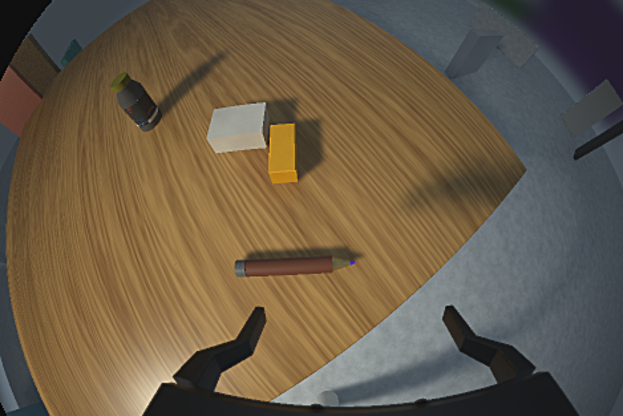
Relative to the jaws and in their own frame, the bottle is 29.7 cm left, 20.0 cm up and 14.7 cm forward.
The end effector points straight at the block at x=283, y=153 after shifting 7.2 cm left and 9.3 cm up.
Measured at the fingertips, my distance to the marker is 11.9 cm.
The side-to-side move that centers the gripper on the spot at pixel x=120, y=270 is 30.8 cm left.
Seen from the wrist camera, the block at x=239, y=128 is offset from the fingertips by 12.7 cm left.
